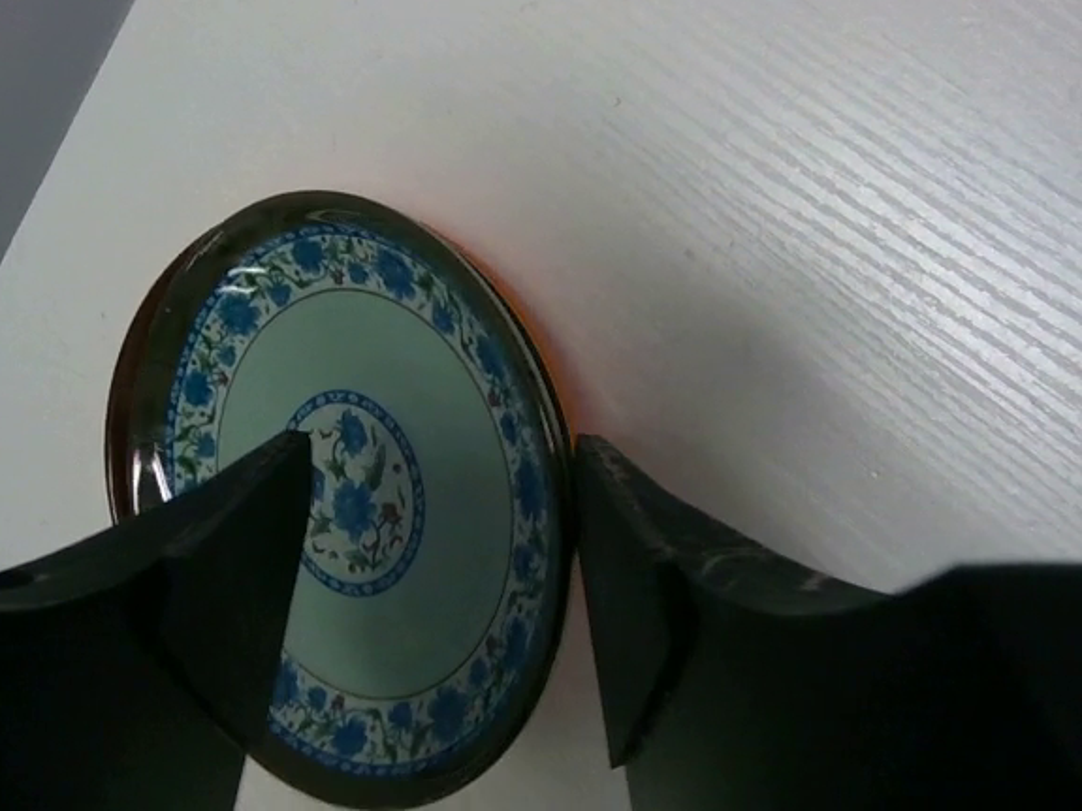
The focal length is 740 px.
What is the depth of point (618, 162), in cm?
17.9
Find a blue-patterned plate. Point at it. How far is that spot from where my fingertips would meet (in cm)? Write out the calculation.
Where the fingertips would meet: at (439, 450), depth ~ 14.9 cm
Blue-patterned plate: at (318, 317), depth ~ 19.3 cm
Forward = object depth - fingertip depth = 19.3 - 14.9 = 4.4 cm
Right of the fingertips ~ -3.3 cm
Down from the fingertips ~ -3.0 cm
Total distance = sqrt(forward**2 + right**2 + down**2) = sqrt(4.4**2 + (-3.3)**2 + (-3.0)**2) = 6.3 cm
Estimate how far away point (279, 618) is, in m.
0.12
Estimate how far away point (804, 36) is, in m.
0.16
